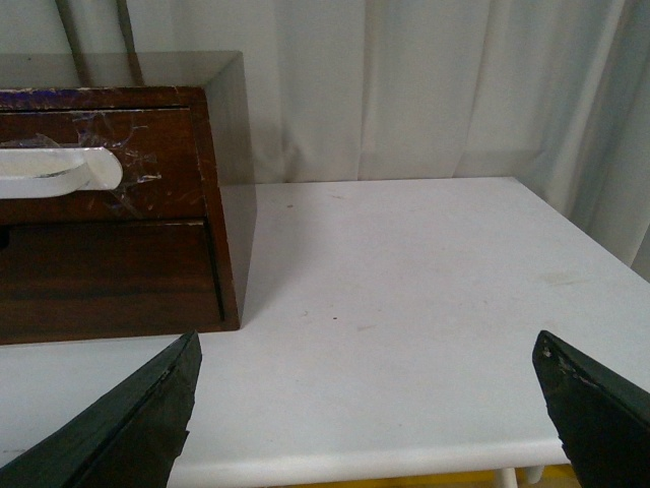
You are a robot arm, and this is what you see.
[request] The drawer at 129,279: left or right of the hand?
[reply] left
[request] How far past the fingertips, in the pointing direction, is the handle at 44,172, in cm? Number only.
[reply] 19.1
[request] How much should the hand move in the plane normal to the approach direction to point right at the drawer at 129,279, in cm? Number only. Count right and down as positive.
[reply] -17.0, 11.7
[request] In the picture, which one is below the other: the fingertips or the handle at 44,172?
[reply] the fingertips
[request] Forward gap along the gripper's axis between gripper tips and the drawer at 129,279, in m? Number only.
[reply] 0.198
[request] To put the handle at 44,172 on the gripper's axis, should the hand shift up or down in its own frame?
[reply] down
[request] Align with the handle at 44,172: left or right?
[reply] left
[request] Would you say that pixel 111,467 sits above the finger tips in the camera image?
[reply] no
